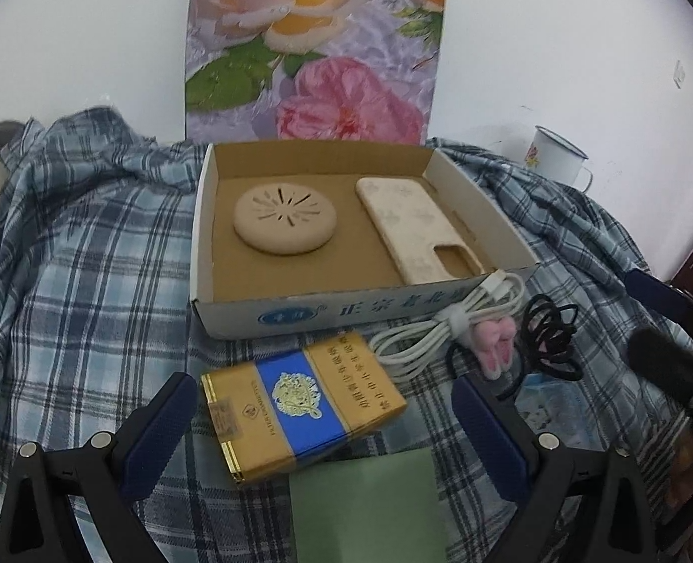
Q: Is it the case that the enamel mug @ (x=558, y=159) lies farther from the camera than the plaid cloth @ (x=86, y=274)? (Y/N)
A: Y
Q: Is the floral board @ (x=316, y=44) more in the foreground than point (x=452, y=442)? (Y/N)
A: N
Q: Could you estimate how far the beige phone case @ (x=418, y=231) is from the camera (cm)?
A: about 24.2 cm
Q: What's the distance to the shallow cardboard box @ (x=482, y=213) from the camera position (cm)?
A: about 25.6 cm
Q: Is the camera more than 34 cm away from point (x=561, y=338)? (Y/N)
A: N
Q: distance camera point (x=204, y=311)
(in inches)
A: about 5.4 in
